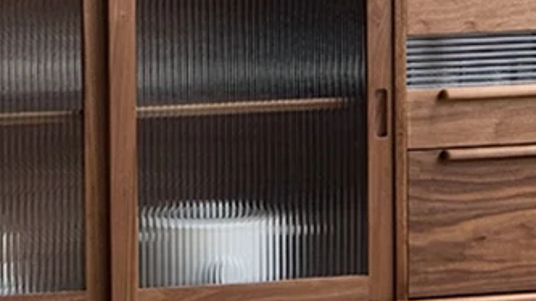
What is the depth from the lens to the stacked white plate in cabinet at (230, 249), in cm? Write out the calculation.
Opposite edges: (138, 241), (300, 241)
Actual size across the view ≈ 27.7 cm
Size in the image = 300 − 138 = 162 px
Focal length ≈ 2210 px
Depth = focal length × actual size ÷ size in the image = 2210 × 27.7 ÷ 162 = 377.9 cm
